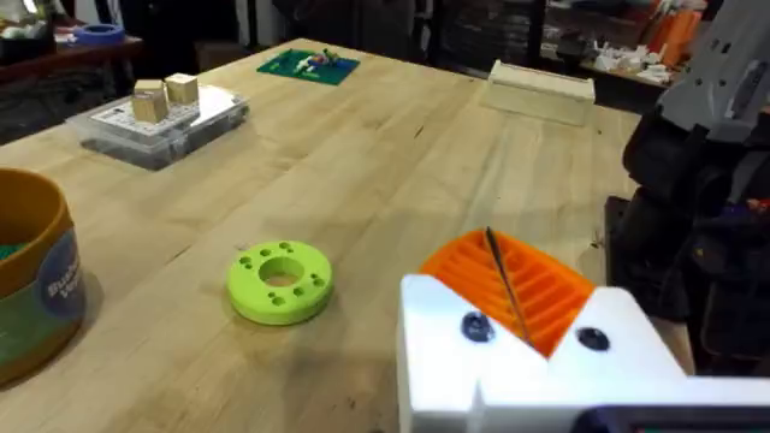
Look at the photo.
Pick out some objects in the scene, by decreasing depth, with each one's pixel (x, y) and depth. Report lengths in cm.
blue tape roll: [101, 34]; 127.3 cm
wooden cube: [182, 88]; 58.7 cm
clear plastic box: [112, 130]; 53.0 cm
lime green ring: [250, 296]; 35.0 cm
orange tub: [42, 296]; 28.1 cm

